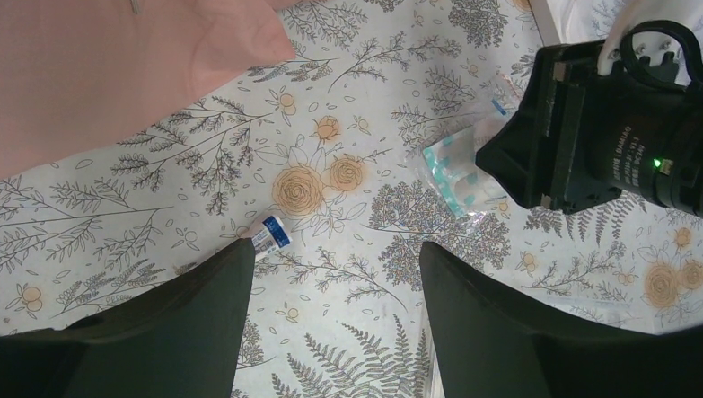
Query: Which sits closer to the camera, the spot at pixel [243, 136] or the spot at pixel [599, 172], in this frame?
Result: spot at pixel [599, 172]
Query: please estimate depth for the spot at pixel [518, 57]
(in inches) Leave out the unit.
Result: 14.1
Query: Please report the distance between the lens and the spot at pixel [184, 372]. (in inches) Leave out the unit.
Result: 3.3
Query: Quick one: the spot at pixel [478, 371] nearer the lens than the spot at pixel [695, 260]? Yes or no?
Result: yes
Query: So is the spot at pixel [34, 181] further from the camera than 20 inches, would you say? Yes or no?
Result: no
Query: Please give distance of the spot at pixel [184, 372] from the spot at pixel [243, 136]. (in inches) Leave out the unit.
Result: 9.0
